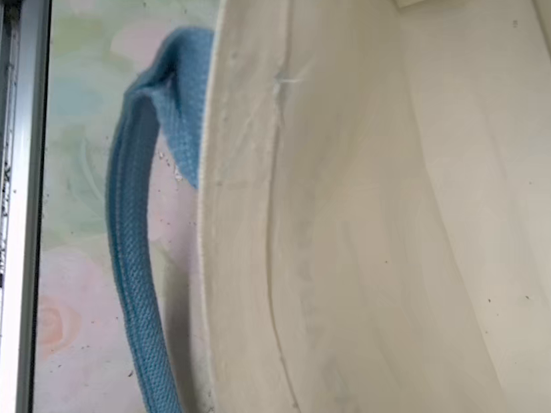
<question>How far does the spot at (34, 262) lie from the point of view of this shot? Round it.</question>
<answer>Its depth is about 27 cm.</answer>
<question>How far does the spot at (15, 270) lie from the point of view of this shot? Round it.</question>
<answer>Its depth is about 26 cm.</answer>
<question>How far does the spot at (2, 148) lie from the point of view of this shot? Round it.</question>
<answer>Its depth is about 28 cm.</answer>
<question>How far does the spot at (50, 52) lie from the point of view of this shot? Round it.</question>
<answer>Its depth is about 30 cm.</answer>
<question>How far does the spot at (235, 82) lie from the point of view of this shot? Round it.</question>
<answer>Its depth is about 11 cm.</answer>
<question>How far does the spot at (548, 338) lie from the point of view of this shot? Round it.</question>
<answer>Its depth is about 28 cm.</answer>
